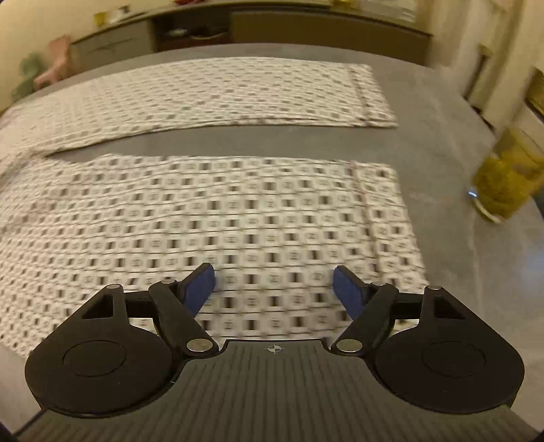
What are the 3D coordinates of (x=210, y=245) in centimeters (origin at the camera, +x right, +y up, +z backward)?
(-4.6, -1.8, -17.0)

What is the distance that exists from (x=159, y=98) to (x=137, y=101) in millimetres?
37

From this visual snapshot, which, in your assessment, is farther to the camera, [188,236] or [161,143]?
[161,143]

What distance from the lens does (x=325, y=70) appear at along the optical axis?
1.107ft

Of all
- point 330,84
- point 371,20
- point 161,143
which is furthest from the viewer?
point 371,20

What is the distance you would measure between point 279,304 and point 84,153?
0.271 m

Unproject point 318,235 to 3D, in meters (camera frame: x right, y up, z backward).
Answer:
(0.029, -0.011, -0.179)

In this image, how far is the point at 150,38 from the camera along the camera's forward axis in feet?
3.579

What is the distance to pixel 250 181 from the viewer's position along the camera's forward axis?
0.675ft

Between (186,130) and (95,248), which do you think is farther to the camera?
(186,130)

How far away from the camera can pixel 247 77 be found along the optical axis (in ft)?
1.019

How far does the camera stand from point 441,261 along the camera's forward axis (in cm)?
17.5

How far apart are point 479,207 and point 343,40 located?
4.647 feet

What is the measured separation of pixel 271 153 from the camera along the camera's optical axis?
0.229 m

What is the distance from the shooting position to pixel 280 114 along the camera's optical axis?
26.3 cm

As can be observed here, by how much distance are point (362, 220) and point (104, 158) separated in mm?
255

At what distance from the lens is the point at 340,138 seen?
9.70 inches

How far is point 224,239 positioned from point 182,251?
31 mm

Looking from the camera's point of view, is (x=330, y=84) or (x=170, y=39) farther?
(x=170, y=39)

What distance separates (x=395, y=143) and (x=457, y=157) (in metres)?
0.094

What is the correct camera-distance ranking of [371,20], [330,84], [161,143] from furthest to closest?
[371,20]
[330,84]
[161,143]

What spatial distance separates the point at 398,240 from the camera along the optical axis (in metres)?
0.182

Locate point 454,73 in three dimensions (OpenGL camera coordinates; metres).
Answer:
(1.176, 0.973, -1.160)
